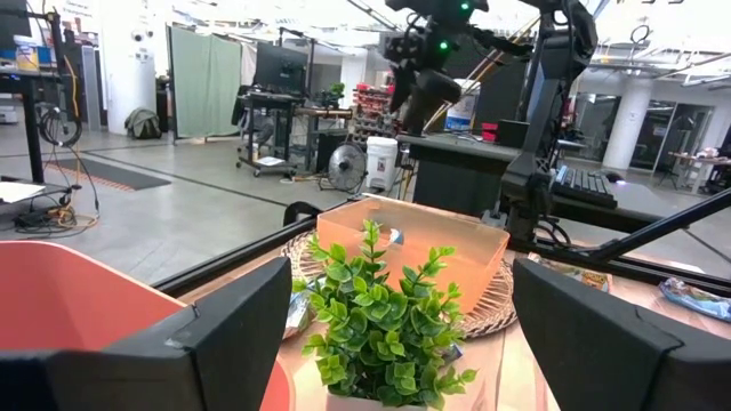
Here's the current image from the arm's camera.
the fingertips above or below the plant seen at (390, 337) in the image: above
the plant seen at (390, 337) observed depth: 0.216 metres
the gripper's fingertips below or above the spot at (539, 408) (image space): above
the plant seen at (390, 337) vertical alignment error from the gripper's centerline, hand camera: 0.089 metres down
